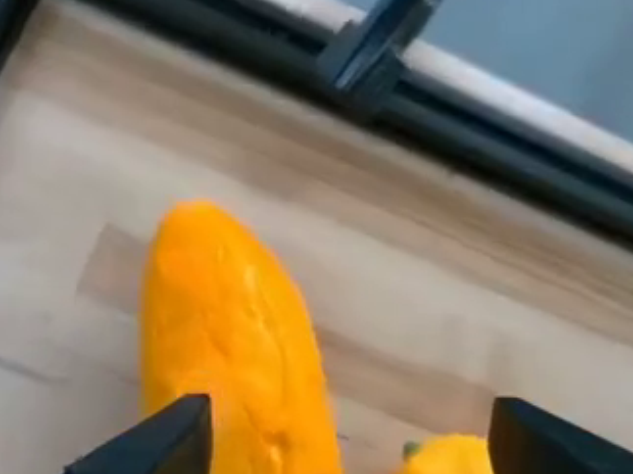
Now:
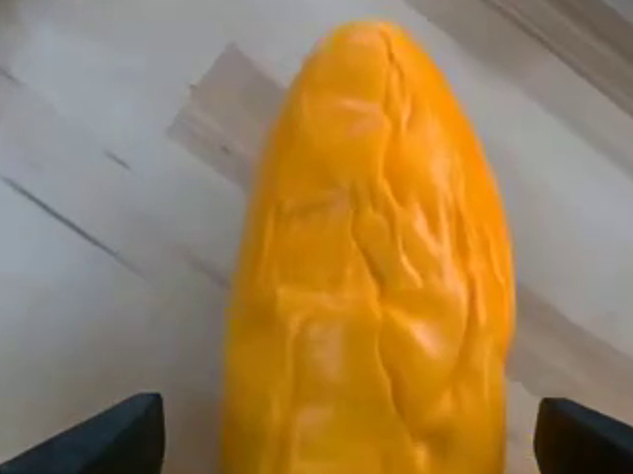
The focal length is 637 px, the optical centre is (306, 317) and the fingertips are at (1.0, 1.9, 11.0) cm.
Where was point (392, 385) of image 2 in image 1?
[248, 415]
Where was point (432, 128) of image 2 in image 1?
[238, 256]
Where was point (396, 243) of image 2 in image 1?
[230, 329]
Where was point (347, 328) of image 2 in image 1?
[213, 387]
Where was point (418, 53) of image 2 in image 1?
[222, 215]
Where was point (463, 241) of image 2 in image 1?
[270, 316]
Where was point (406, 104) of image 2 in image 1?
[220, 250]
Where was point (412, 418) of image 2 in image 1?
[265, 432]
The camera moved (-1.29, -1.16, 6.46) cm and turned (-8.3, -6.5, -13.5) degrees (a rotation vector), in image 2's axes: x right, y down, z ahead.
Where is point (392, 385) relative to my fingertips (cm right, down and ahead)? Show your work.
Match in image 1: (248, 415)
Lens distortion: small
With the camera's turn undone = (248, 415) rotated by (8.3, 6.5, 13.5) degrees = (310, 315)
Disparity in x = 310 - 392 = -82 px
Pixels from centre = 310 - 306 = 4 px
Depth = (focal length * move right - pixels from centre * move ahead) / disparity = (637 * (-1.29) - 4 * 6.46) / (-82) = (-821.73 - 25.84) / (-82) = -847.57 / (-82) = 10.3 cm
Right of the camera = (x - centre x) * depth / focal length = (392 - 306) * 10.3 / 637 = 1.4 cm
Down from the camera = (y - centre y) * depth / focal length = (385 - 317) * 10.3 / 637 = 1.1 cm
Offset = (right, down, depth) - fingertips = (1.4, 1.1, 10.3) - (1.0, 1.9, 11.0) = (0.4, -0.8, -0.7) cm
Between the fingers? yes
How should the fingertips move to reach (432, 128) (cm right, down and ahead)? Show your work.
Match in image 1: (238, 256)
Lens distortion: small
With the camera's turn undone = (238, 256) rotated by (8.3, 6.5, 13.5) degrees = (337, 156)
Disparity in x = 337 - 432 = -95 px
Pixels from centre = 337 - 306 = 31 px
Depth = (focal length * move right - pixels from centre * move ahead) / disparity = (637 * (-1.29) - 31 * 6.46) / (-95) = (-821.73 - 200.26) / (-95) = -1021.99 / (-95) = 10.8 cm
Right of the camera = (x - centre x) * depth / focal length = (432 - 306) * 10.8 / 637 = 2.1 cm
Down from the camera = (y - centre y) * depth / focal length = (128 - 317) * 10.8 / 637 = -3.2 cm
Offset = (right, down, depth) - fingertips = (2.1, -3.2, 10.8) - (1.0, 1.9, 11.0) = (1.1, -5.1, -0.2) cm
Between the fingers? no
